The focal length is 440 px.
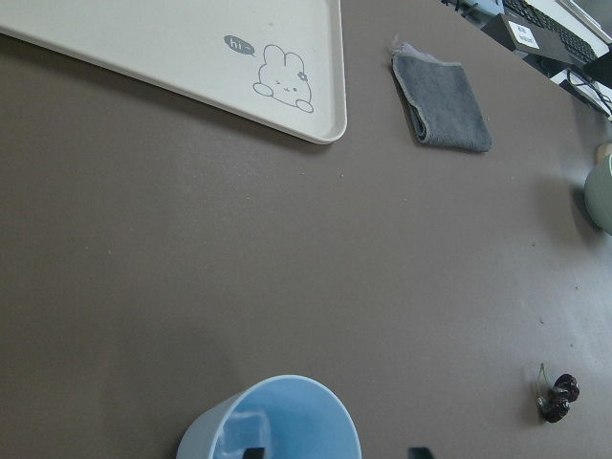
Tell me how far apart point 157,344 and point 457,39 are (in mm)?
561

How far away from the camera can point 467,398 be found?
379mm

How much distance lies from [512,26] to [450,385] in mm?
737

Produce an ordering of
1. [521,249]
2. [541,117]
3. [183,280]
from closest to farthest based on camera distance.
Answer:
[183,280], [521,249], [541,117]

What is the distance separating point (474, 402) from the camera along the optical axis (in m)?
0.38

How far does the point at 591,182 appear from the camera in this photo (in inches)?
24.30

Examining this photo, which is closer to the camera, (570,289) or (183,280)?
(183,280)

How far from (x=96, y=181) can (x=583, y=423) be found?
50.6cm

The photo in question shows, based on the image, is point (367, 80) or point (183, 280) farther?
point (367, 80)

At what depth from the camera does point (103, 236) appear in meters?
0.27

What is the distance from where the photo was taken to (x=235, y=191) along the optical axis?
329mm

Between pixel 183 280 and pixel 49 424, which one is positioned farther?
pixel 183 280

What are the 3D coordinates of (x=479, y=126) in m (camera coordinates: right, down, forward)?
(0.207, -0.126, 0.533)

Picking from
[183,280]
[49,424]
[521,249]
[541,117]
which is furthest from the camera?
[541,117]

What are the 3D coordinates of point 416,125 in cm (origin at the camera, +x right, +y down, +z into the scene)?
(11.7, -11.3, 47.4)

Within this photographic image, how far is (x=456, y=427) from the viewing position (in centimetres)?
36.1

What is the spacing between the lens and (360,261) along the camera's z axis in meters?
0.37

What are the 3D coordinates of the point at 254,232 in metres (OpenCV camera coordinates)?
(-0.038, 0.001, 0.325)

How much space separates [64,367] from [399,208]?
299 mm

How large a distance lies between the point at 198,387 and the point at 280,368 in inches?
2.27

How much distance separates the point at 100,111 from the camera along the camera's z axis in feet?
0.97

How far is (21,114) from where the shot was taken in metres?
0.27

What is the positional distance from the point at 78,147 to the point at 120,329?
11.7 cm
